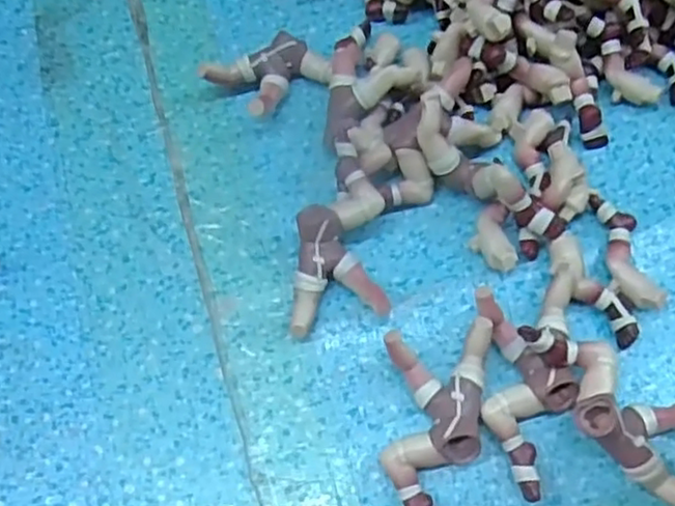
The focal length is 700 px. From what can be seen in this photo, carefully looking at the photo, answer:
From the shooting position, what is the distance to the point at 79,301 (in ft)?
0.687

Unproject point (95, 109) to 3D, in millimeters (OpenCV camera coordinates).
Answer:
(-81, -48, 236)

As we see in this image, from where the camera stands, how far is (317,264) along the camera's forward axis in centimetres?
20.0

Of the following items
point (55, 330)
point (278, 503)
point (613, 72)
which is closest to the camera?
point (278, 503)

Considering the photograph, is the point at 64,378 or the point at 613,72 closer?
the point at 64,378

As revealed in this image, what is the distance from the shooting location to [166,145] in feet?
0.755

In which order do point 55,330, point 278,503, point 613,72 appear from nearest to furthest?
point 278,503 < point 55,330 < point 613,72

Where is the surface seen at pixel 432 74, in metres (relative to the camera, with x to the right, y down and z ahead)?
(0.031, -0.058, 0.228)

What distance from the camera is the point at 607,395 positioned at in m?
0.179

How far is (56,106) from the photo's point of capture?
0.236 meters

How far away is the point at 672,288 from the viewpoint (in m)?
0.207

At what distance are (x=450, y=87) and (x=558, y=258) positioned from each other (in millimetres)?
61

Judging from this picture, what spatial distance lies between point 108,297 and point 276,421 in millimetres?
63

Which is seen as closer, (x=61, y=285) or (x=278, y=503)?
(x=278, y=503)

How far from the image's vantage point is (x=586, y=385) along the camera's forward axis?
18.3 cm

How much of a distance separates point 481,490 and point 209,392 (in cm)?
7.8

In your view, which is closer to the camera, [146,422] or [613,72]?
[146,422]

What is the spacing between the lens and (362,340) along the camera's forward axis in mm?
203

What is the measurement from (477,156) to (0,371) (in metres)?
0.157

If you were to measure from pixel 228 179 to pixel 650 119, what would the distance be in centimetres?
13.9

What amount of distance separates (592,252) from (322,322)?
0.274 feet

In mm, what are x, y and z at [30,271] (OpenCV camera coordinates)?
(-93, 6, 213)

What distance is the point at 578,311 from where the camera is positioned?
0.206m
